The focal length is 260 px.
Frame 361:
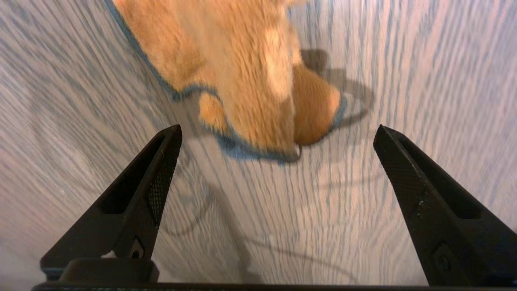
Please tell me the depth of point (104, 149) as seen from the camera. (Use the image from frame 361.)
The camera's distance to point (104, 149) comes out to 189 millimeters.

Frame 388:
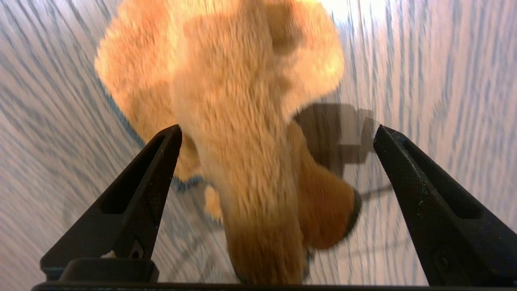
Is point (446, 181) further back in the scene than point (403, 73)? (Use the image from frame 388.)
No

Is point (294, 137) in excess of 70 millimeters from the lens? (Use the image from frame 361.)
Yes

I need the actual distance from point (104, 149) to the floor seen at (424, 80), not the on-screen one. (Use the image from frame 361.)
The floor seen at (424, 80) lies at a distance from point (104, 149) of about 225 millimeters.

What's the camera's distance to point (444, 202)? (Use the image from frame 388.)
The camera's distance to point (444, 202) comes out to 76 millimeters.

